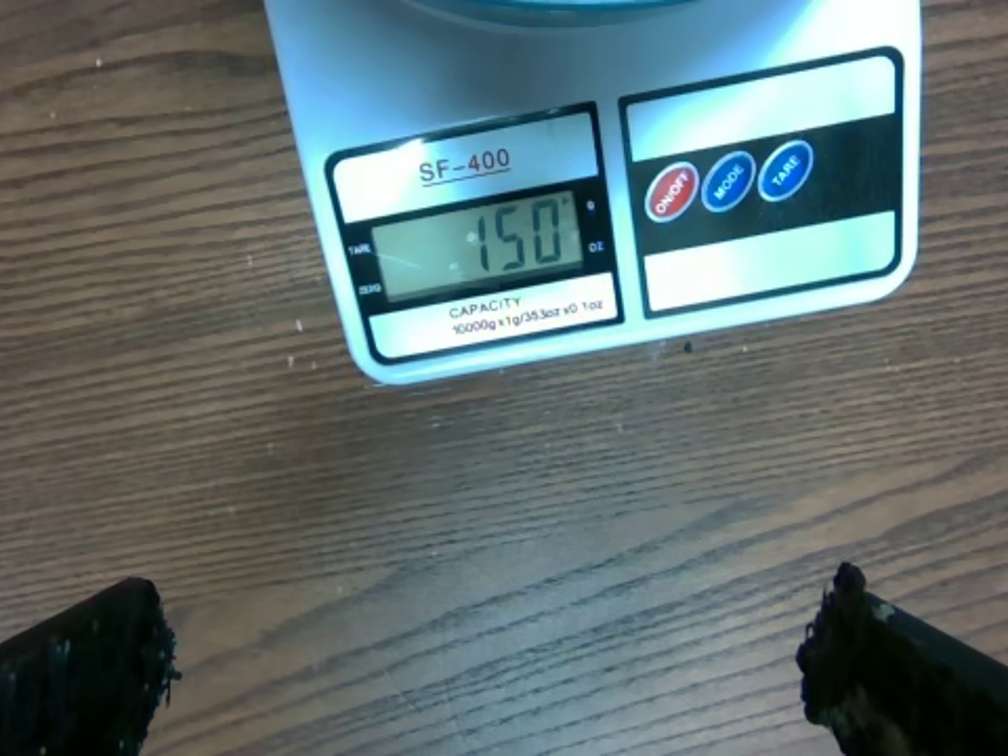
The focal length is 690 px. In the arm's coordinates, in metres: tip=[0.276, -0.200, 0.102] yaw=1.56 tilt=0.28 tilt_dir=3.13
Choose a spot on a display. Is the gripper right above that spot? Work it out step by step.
Display: at (507, 240)
Going straight down, the gripper lands at: (499, 429)
Offset right in the picture ~ 0.001 m
Offset up in the picture ~ 0.054 m
Picture right, in the arm's axes = (cos(yaw), sin(yaw)) = (cos(1.56), sin(1.56)) = (0.011, 1.000)
Picture up, in the arm's axes = (-sin(yaw), cos(yaw)) = (-1.000, 0.011)
Move = offset right * picture right + offset up * picture up = 0.001 * (0.011, 1.000) + 0.054 * (-1.000, 0.011) = (-0.054, 0.002) m
New position = tip + move = (0.276, -0.200) + (-0.054, 0.002) = (0.222, -0.198) m
Length of the move = sqrt((-0.054)**2 + 0.002**2) = 0.054 m
Lined up (within 0.02 m)? 0.054 >= 0.02, so no
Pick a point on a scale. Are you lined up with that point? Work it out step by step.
Scale: at (605, 179)
Going straight down, the gripper lands at: (499, 429)
Offset right in the picture ~ 0.025 m
Offset up in the picture ~ 0.070 m
Picture right, in the arm's axes = (cos(yaw), sin(yaw)) = (cos(1.56), sin(1.56)) = (0.011, 1.000)
Picture up, in the arm's axes = (-sin(yaw), cos(yaw)) = (-1.000, 0.011)
Move = offset right * picture right + offset up * picture up = 0.025 * (0.011, 1.000) + 0.070 * (-1.000, 0.011) = (-0.070, 0.026) m
New position = tip + move = (0.276, -0.200) + (-0.070, 0.026) = (0.206, -0.174) m
Length of the move = sqrt((-0.070)**2 + 0.026**2) = 0.075 m
Lined up (within 0.02 m)? 0.075 >= 0.02, so no
